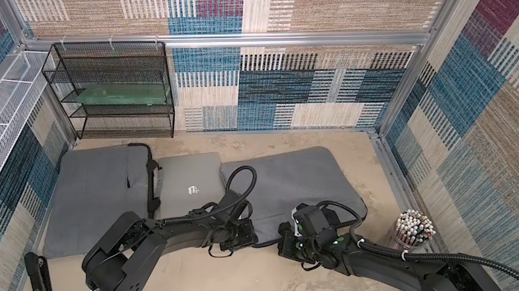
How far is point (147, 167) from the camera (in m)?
1.091
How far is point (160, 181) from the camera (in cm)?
107.7
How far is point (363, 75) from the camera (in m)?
1.094
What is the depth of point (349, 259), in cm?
62.4
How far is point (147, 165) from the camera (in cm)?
108.9
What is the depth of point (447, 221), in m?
0.940
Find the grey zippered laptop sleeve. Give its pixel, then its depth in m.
(127, 176), 1.075 m
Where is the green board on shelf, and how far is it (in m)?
(122, 95), 0.955 m
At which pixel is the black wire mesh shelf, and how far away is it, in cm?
(122, 95), 95.5 cm
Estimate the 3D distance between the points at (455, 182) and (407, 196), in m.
0.211
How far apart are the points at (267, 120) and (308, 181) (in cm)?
30.7
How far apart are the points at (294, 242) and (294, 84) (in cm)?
56.9
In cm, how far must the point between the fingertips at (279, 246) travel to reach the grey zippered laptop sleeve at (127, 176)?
53.4
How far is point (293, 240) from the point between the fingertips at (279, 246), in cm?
10.4
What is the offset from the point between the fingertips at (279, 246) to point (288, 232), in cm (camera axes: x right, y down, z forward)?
0.5, -5.9, -9.2
